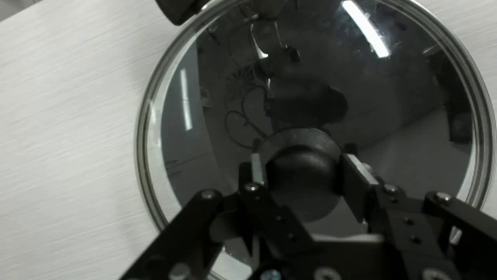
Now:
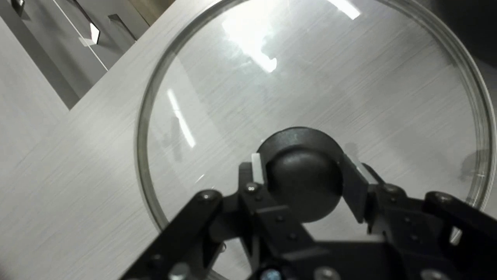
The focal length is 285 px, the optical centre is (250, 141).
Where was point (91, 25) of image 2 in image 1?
out of view
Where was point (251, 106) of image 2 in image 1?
[43, 144]
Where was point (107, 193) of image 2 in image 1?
out of view
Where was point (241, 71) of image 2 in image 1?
[40, 110]
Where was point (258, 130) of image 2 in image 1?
[45, 167]
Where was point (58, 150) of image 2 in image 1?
out of view
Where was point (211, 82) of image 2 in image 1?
[11, 109]
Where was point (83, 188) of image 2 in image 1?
out of view
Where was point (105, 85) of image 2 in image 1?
out of view
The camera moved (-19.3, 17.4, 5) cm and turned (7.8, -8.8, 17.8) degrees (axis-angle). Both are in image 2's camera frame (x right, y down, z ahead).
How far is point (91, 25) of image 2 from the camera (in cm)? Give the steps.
Match in image 1: out of view, so can't triangulate
Depth by eye ≈ 77.4 cm
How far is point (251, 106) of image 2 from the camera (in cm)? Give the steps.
Match in image 1: (43, 144)
Lens distortion: small
Corrected for the turn = (43, 144) rotated by (-7.8, 8.8, -17.8) degrees = (115, 233)
Disparity in x = 115 - 251 = -136 px
Pixels from centre = 115 - 250 = -135 px
Depth = (focal length × move right - pixels from centre × move ahead) / disparity = (285 × (-19.3) - (-135) × 5) / (-136) = (-5500.5 - (-675)) / (-136) = -4825.5 / (-136) = 35.5 cm
